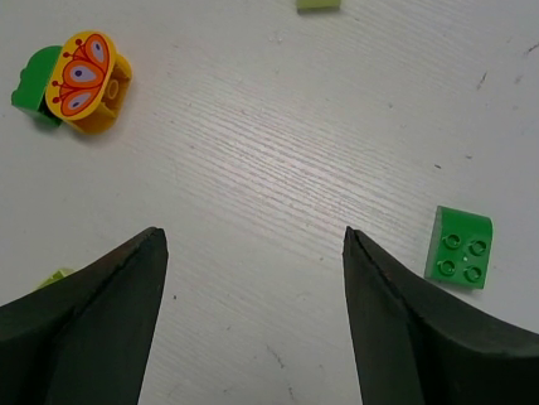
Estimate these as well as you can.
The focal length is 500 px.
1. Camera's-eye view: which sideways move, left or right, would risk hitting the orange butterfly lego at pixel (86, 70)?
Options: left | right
left
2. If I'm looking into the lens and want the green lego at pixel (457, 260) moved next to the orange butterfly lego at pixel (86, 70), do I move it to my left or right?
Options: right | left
right
